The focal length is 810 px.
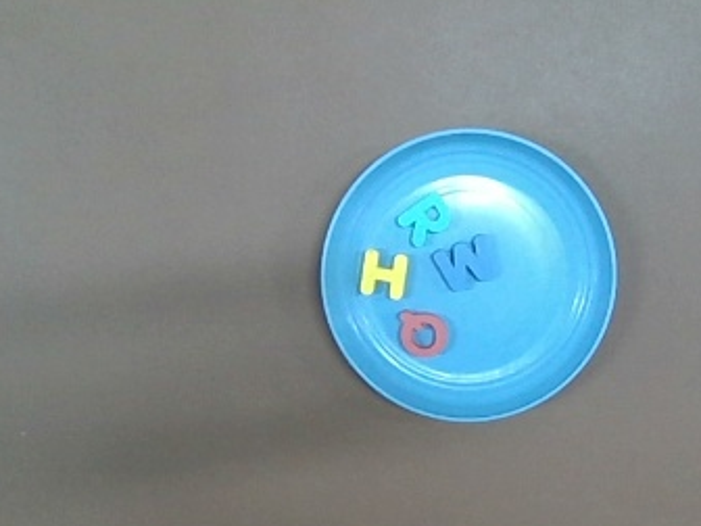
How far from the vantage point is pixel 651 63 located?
0.528 metres

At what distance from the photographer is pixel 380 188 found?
0.547 meters

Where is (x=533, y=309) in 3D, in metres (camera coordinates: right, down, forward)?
(0.126, 0.032, 0.549)

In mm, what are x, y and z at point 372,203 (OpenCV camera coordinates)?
(16, -39, 549)

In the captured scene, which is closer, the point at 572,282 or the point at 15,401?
the point at 572,282

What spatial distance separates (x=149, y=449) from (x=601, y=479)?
33.3 cm

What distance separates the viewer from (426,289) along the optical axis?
1.825 ft

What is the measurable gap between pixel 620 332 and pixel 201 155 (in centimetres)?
31.2

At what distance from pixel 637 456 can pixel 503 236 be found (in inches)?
7.49

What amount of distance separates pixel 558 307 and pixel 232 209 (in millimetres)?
232

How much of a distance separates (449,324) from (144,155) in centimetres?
23.4

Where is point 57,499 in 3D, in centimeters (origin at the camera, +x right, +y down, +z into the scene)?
(-21.7, 17.7, 61.3)

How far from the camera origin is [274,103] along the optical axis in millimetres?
560

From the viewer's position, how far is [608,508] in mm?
568

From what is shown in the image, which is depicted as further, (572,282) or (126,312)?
(126,312)

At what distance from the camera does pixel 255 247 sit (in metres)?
0.573

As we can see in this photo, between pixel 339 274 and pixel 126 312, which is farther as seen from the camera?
pixel 126 312

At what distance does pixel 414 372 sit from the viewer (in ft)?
1.838

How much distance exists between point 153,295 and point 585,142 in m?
0.315

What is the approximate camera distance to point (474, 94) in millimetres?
544

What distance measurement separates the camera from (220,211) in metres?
0.573
